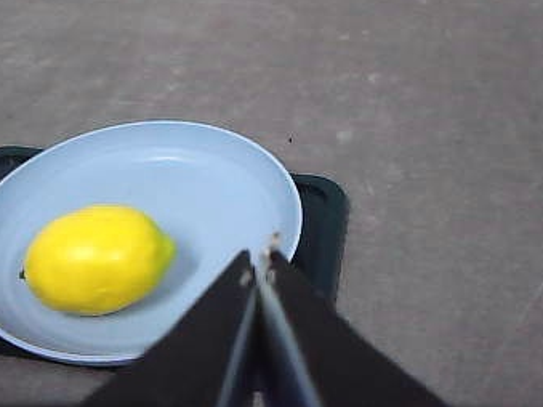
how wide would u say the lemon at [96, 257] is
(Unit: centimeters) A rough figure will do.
About 7 centimeters, judging by the image.
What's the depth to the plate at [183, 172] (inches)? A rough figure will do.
About 20 inches from the camera.
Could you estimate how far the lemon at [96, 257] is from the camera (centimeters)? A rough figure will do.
Somewhere near 38 centimeters.
